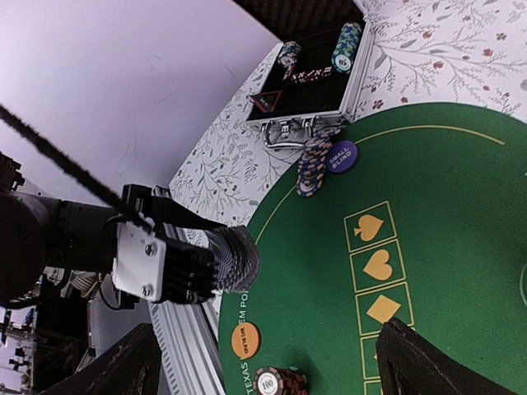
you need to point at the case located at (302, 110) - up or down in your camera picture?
up

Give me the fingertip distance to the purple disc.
29.0 centimeters

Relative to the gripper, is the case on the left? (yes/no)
no

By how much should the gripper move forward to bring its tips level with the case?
33.9 centimeters

